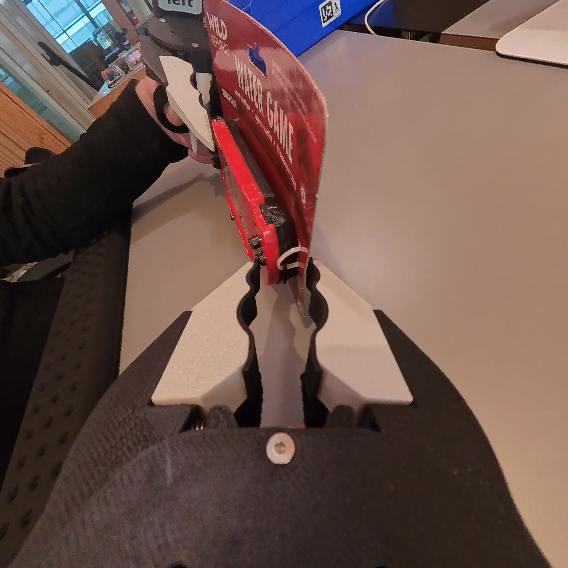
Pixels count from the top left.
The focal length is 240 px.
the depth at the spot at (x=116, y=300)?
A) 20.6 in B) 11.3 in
B) 11.3 in
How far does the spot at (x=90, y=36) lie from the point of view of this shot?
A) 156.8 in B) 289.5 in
A) 156.8 in
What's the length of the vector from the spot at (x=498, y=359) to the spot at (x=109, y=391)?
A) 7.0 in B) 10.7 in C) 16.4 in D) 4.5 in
A) 7.0 in
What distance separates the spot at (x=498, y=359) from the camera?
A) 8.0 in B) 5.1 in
B) 5.1 in
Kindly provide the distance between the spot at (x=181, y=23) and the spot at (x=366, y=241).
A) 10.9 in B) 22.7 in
A) 10.9 in
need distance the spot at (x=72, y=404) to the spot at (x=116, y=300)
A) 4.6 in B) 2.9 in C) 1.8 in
A) 4.6 in
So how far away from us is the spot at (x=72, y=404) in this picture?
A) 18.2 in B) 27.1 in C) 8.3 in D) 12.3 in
C) 8.3 in
